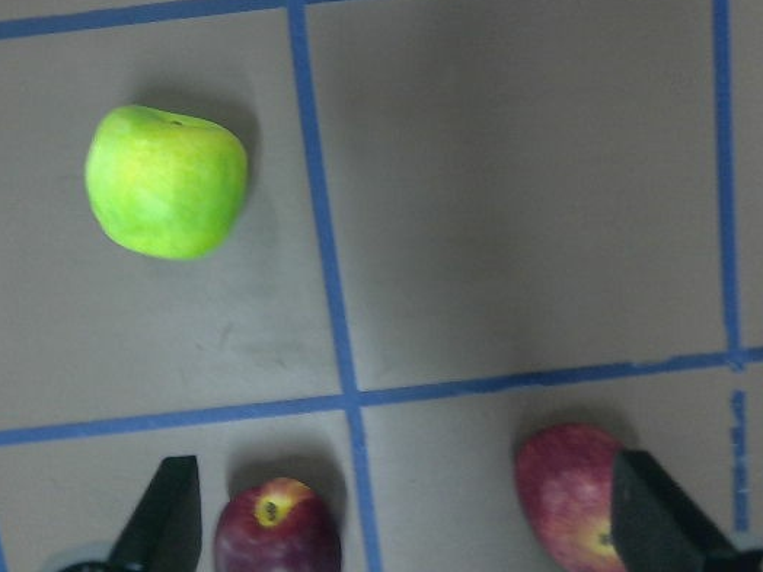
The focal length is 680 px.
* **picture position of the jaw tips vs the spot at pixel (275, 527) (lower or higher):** higher
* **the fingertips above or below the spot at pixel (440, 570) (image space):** above
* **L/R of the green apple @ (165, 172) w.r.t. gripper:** left
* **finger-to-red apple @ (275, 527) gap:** 24.9 centimeters
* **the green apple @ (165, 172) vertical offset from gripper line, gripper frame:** up: 6.4 centimeters
